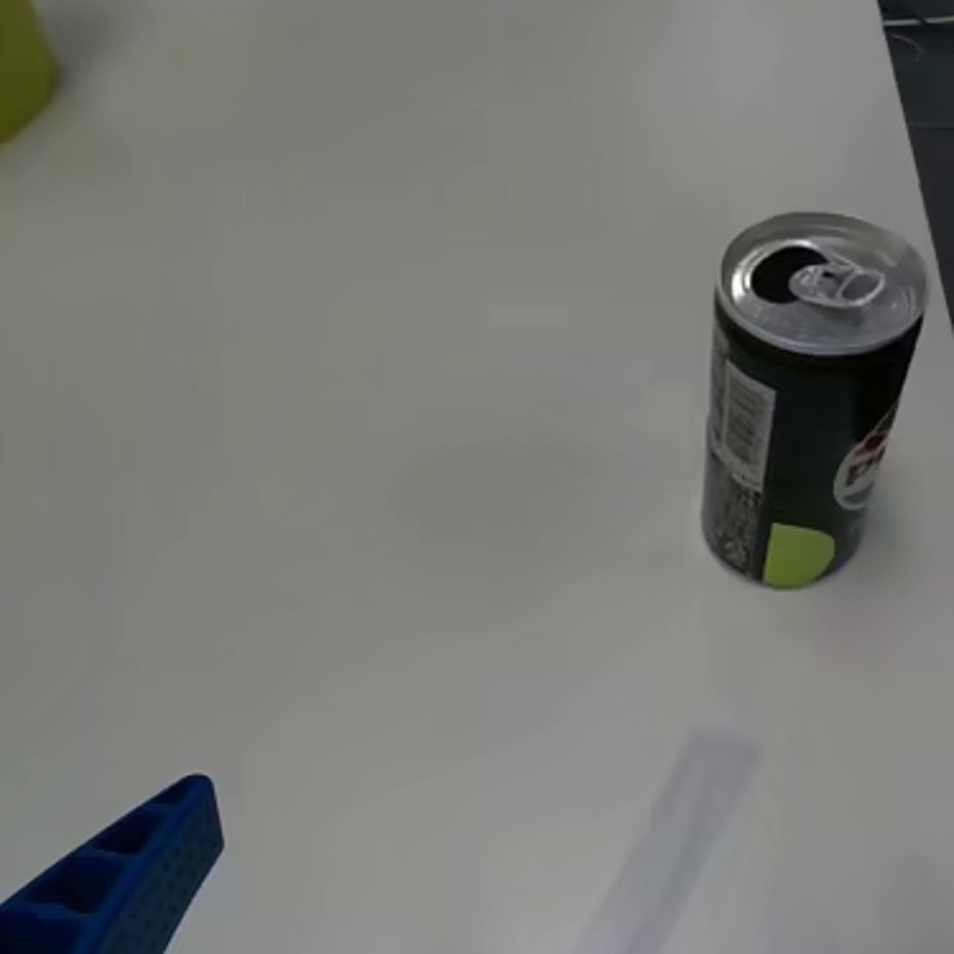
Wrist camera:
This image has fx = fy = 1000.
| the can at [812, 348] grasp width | 1.9 inches |
